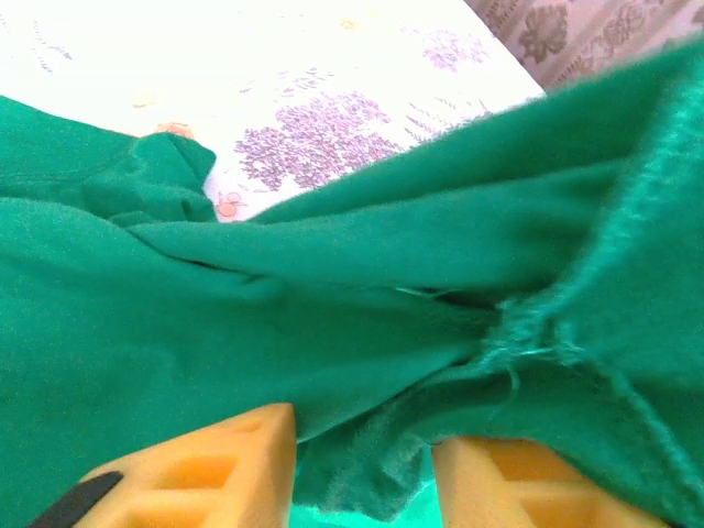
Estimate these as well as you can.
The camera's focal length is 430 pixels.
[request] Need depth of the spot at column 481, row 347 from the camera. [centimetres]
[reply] 7.4
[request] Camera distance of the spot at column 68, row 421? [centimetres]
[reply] 17.9
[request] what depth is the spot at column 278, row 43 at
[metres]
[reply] 0.382
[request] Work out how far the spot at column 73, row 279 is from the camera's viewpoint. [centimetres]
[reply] 18.5
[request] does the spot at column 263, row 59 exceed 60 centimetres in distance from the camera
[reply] Nope.
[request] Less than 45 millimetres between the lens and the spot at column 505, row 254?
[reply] Nope.
